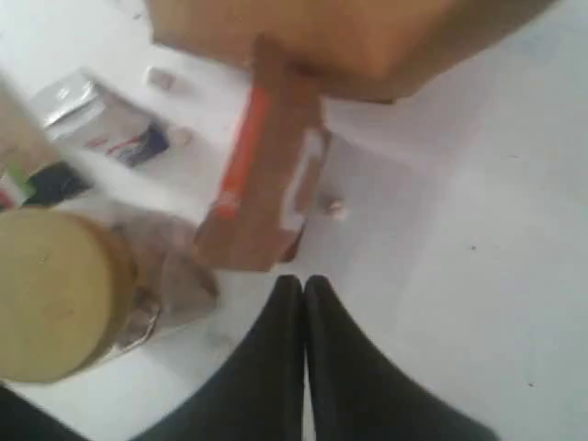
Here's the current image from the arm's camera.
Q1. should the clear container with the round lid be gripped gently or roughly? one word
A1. gently

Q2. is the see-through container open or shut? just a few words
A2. shut, its lid is on

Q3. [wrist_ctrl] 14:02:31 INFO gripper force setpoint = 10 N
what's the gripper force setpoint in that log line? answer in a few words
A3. 10 N

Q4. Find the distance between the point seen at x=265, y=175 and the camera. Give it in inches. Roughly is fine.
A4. approx. 9 in

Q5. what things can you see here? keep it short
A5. a lidded clear container, a brown packet, a cardboard-like brown object, a silvery packet, small bits

